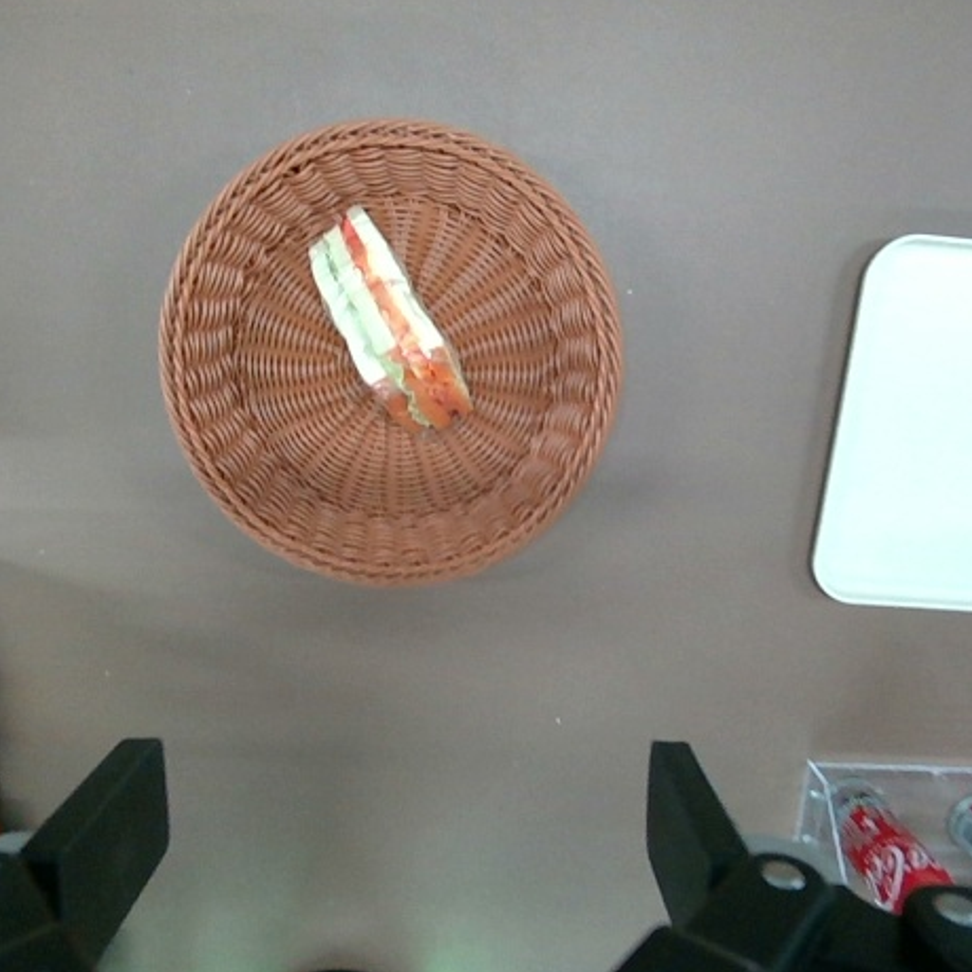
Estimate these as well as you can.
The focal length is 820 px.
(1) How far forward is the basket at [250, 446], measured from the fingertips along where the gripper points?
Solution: 15.9 in.
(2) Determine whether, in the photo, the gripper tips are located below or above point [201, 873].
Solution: Above.
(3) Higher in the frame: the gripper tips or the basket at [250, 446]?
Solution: The basket at [250, 446].
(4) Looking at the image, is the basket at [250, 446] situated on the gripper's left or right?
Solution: Left.
